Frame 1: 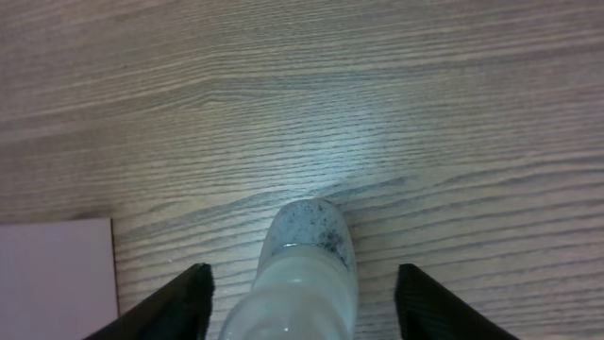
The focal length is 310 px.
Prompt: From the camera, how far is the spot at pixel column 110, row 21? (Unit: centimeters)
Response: That's 28.6 centimetres.

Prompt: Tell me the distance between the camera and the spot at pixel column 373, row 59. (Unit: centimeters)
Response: It's about 25.1 centimetres away.

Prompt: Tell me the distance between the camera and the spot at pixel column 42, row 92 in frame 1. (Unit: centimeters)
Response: It's roughly 28.6 centimetres from the lens.

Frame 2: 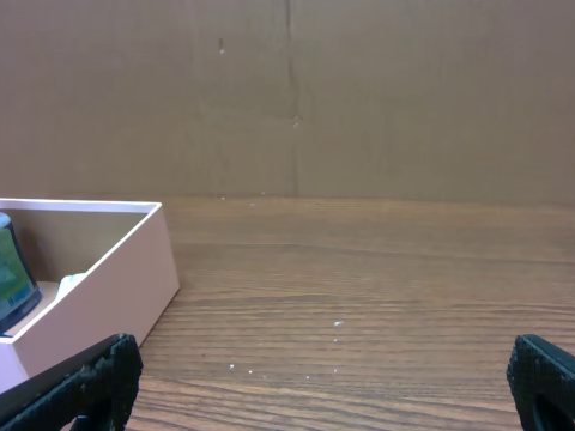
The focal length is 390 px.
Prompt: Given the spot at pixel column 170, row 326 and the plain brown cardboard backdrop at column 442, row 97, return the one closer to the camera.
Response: The spot at pixel column 170, row 326, I think.

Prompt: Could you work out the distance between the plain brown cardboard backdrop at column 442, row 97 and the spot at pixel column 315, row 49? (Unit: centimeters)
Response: I get 18.8 centimetres.

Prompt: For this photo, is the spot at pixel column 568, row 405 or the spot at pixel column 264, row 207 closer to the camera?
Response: The spot at pixel column 568, row 405 is closer.

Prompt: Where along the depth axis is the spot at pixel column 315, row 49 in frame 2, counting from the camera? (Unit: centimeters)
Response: About 53.1 centimetres.

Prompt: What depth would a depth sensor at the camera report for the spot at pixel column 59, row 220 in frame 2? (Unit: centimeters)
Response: That's 41.8 centimetres.

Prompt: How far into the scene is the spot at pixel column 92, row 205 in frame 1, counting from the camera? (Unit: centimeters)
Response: 26.7 centimetres from the camera.

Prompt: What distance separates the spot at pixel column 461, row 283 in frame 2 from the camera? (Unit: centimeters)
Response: Maybe 41.1 centimetres.

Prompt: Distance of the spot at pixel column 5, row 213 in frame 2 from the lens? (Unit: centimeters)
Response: Close to 42.4 centimetres.

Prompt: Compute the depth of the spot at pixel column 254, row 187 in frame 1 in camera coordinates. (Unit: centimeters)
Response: About 25.1 centimetres.

